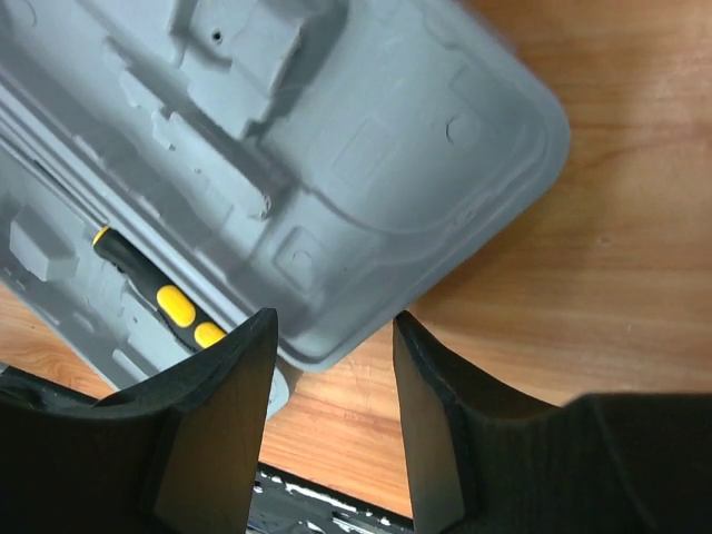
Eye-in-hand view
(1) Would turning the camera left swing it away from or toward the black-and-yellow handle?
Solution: toward
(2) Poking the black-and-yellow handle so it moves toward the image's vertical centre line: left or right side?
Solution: left
